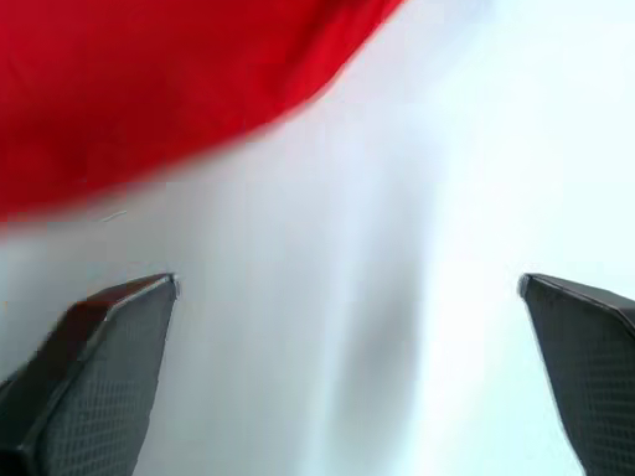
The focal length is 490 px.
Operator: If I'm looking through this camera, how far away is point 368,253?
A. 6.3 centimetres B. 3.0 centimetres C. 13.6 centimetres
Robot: C. 13.6 centimetres
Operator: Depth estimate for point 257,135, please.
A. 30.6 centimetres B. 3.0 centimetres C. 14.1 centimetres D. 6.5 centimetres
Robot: C. 14.1 centimetres
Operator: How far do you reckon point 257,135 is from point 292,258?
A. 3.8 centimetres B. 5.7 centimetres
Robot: A. 3.8 centimetres
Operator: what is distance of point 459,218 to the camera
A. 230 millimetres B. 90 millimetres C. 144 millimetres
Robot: C. 144 millimetres
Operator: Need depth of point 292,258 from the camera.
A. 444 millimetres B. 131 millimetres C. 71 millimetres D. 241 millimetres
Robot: B. 131 millimetres
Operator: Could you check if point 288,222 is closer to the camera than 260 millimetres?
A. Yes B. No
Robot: A. Yes
